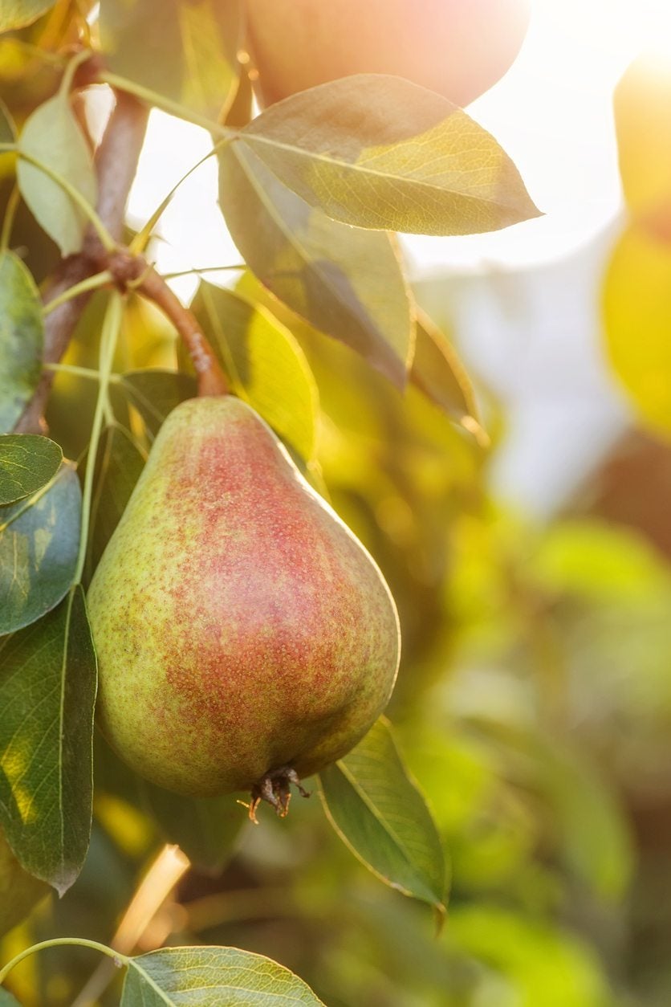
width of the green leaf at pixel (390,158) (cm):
3
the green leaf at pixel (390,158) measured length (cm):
7
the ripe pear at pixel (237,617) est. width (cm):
6
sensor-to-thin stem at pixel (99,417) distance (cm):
36
